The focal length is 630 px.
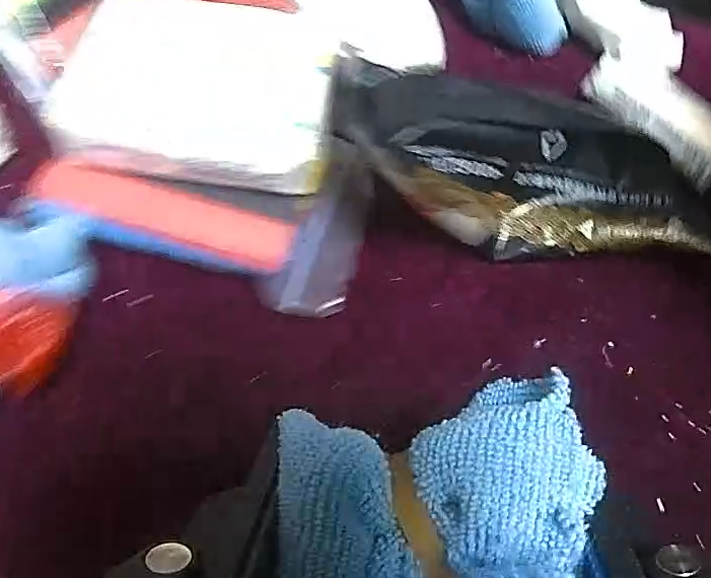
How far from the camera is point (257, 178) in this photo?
6.82 inches

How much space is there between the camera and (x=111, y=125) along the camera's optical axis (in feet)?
0.527

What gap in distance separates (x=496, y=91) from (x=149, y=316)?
4.88 inches

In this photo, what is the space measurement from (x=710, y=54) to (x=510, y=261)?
0.225m

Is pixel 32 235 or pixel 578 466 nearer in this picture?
pixel 578 466

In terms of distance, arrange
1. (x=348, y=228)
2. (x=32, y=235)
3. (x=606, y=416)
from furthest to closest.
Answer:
(x=348, y=228) > (x=606, y=416) > (x=32, y=235)

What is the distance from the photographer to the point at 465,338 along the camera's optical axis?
0.591 feet

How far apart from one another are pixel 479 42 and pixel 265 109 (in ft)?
0.501

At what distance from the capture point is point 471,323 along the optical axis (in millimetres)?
183

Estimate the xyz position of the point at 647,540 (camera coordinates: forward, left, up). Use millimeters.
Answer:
(77, -41, -37)

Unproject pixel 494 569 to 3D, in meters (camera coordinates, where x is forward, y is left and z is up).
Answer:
(0.088, -0.021, -0.044)

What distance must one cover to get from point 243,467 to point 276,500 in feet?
0.198

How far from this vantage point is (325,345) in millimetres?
175

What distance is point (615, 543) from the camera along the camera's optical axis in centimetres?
7.9

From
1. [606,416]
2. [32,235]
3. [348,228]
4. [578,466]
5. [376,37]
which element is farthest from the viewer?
[376,37]

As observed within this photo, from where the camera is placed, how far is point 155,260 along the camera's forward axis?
0.185 metres

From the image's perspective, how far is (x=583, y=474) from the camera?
0.094 metres

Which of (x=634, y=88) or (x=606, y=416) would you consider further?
(x=634, y=88)

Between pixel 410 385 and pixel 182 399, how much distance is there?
6.2cm

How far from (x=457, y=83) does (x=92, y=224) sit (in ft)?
0.389

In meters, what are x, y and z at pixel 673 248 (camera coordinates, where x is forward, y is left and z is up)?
(0.205, -0.115, 0.014)

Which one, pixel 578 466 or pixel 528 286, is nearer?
pixel 578 466

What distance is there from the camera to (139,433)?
6.05 inches
